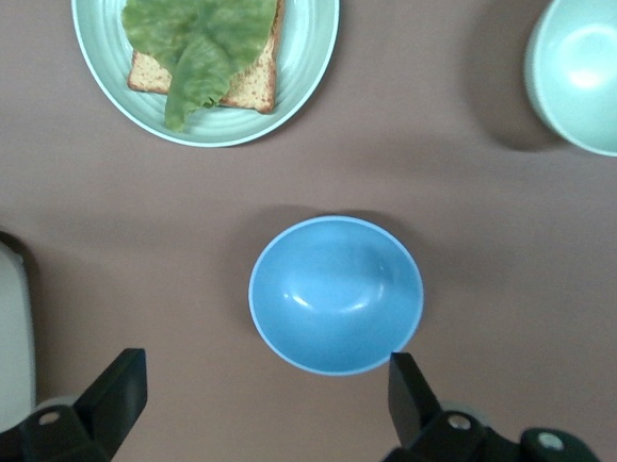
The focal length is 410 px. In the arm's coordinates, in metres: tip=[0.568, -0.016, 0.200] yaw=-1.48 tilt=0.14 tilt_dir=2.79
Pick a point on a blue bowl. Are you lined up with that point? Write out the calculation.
Blue bowl: pixel (336, 294)
Spot straight below the gripper: (295, 246)
Gap right in the picture ≈ 0.034 m
Gap up in the picture ≈ -0.050 m
Picture right, in the arm's axes = (cos(yaw), sin(yaw)) = (cos(-1.48), sin(-1.48)) = (0.091, -0.996)
Picture up, in the arm's axes = (-sin(yaw), cos(yaw)) = (0.996, 0.091)
Move = gap right × picture right + gap up × picture up = 0.034 × (0.091, -0.996) + (-0.050) × (0.996, 0.091) = (-0.047, -0.038) m
New position = tip + move = (0.568, -0.016) + (-0.047, -0.038) = (0.521, -0.054) m
Distance to move = √((-0.047)² + (-0.038)²) = 0.060 m
Lined up (within 0.02 m)? 0.060 ≥ 0.02, so no
